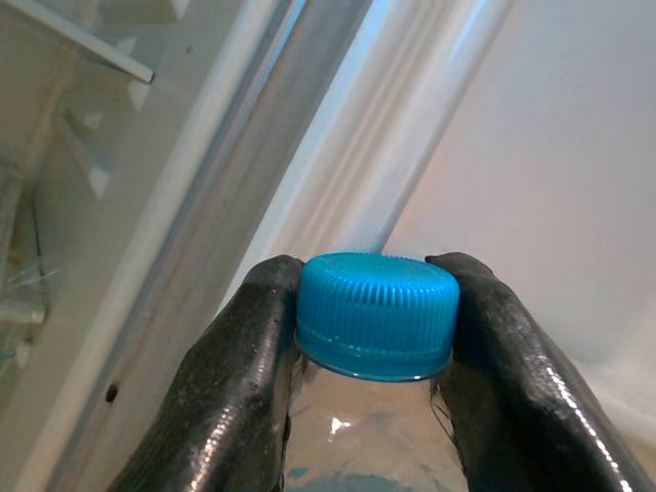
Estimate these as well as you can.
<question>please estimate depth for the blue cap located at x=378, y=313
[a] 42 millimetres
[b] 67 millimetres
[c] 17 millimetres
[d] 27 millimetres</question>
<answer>[b]</answer>
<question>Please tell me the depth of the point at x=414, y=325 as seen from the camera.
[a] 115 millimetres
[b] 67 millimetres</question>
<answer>[b]</answer>
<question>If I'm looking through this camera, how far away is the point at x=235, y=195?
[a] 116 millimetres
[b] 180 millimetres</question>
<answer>[b]</answer>
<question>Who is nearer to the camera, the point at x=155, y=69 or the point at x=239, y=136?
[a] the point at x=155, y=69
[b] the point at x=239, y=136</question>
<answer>[b]</answer>
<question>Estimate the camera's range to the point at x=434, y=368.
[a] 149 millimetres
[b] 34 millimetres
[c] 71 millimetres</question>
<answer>[c]</answer>
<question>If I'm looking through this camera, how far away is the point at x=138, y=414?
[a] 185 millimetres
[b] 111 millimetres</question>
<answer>[a]</answer>
